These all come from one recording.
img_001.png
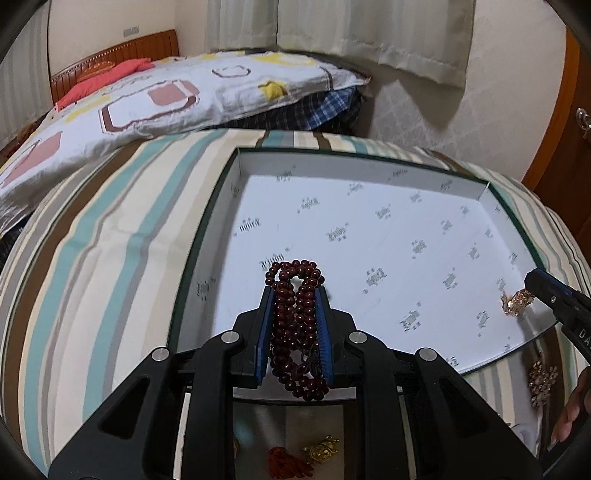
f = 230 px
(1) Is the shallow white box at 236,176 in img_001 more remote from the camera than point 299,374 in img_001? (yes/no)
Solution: Yes
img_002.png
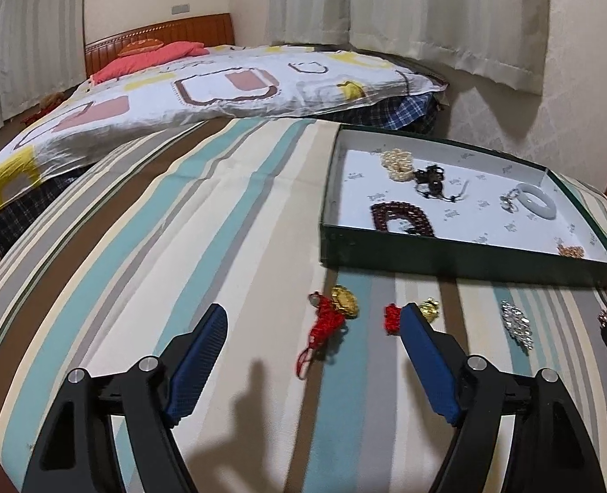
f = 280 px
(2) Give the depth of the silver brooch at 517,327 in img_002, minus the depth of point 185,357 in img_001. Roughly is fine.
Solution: 8 centimeters
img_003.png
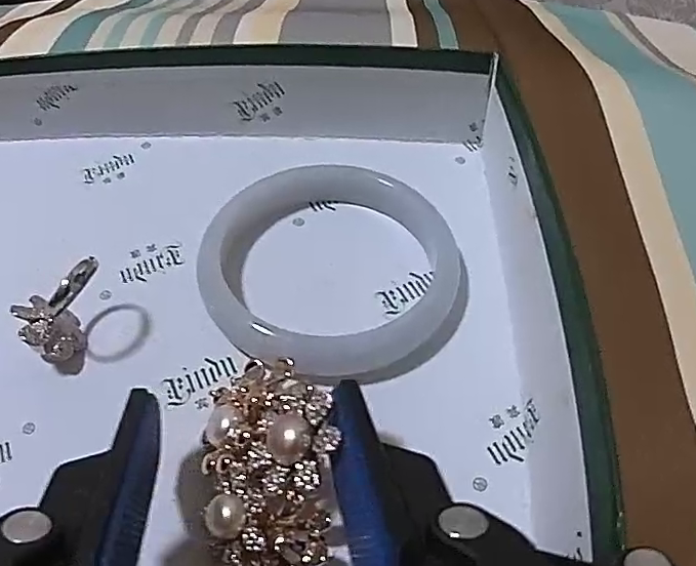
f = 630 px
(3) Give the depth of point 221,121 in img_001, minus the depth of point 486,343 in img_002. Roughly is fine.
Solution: 33 centimeters
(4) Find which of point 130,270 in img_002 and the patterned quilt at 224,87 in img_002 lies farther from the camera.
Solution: The patterned quilt at 224,87 in img_002
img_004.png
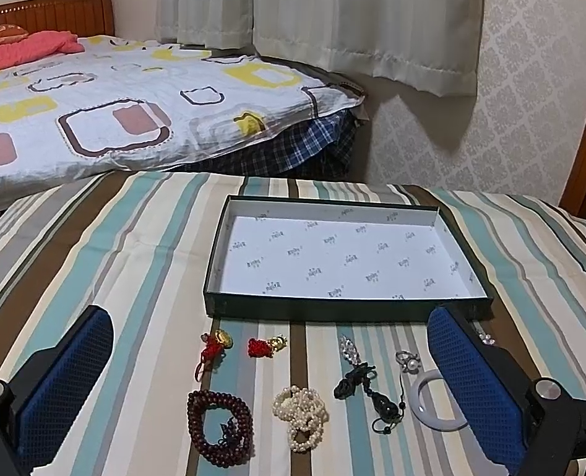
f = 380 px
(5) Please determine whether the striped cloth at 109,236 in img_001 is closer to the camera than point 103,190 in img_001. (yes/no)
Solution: Yes
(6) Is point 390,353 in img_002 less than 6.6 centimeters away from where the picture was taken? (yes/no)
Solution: No
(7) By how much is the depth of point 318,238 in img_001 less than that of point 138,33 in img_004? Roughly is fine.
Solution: 193 centimeters
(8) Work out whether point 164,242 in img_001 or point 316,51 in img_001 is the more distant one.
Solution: Point 316,51 in img_001
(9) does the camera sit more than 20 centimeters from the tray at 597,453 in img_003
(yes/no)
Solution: No
